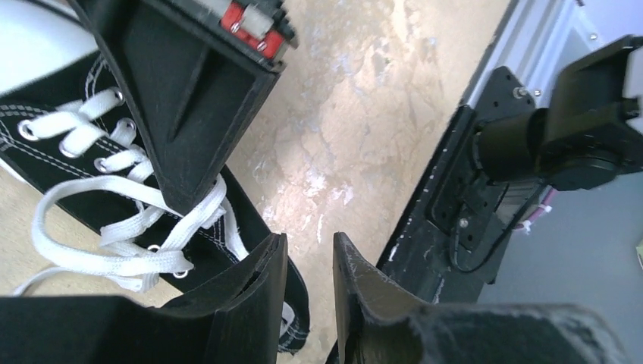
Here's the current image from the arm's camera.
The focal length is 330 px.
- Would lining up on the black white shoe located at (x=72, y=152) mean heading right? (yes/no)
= no
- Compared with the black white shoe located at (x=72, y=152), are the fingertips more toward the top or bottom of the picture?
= bottom
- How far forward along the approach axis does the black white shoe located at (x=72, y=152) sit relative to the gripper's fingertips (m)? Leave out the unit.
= 0.036
